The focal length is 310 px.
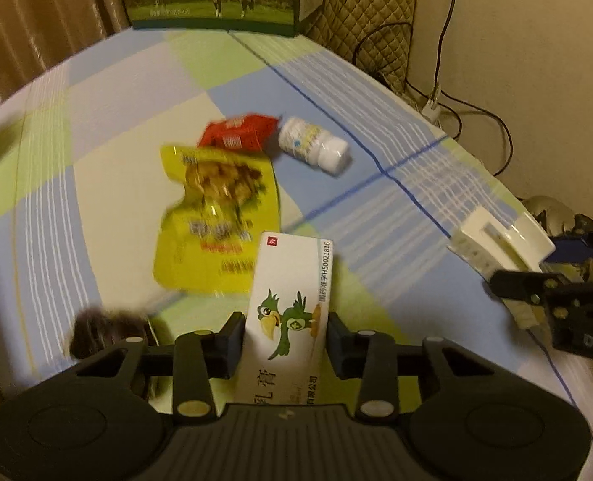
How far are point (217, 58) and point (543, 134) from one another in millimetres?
656

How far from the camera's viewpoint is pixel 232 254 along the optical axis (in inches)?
7.24

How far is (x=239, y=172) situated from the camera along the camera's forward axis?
0.207 m

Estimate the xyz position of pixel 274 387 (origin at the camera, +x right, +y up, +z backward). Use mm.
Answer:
(-9, -62, -121)

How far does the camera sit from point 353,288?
0.185 metres

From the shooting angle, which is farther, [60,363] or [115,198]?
[115,198]

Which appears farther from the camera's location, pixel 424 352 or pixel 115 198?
pixel 115 198

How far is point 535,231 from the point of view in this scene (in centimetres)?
16.1

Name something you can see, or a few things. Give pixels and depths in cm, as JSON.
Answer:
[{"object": "yellow snack pouch", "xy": [218, 212], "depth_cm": 18.4}, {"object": "dark scrunchie", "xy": [105, 330], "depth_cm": 13.8}, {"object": "white ointment box", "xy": [292, 309], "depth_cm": 13.5}, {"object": "red packet", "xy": [237, 132], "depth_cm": 20.8}, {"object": "white pill bottle", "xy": [315, 147], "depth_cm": 20.7}, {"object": "clip", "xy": [500, 241], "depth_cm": 17.3}]

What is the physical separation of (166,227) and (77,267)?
0.272 feet

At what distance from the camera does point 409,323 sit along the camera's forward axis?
17.4 cm

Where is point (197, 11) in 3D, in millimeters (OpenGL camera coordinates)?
(-129, 305, -317)

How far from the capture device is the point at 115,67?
30.6cm

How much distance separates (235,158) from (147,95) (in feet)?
0.502

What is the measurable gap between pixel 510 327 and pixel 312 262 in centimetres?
14.9

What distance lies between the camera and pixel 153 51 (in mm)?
319

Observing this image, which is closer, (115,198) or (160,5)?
(115,198)

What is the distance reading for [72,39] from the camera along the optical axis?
840mm
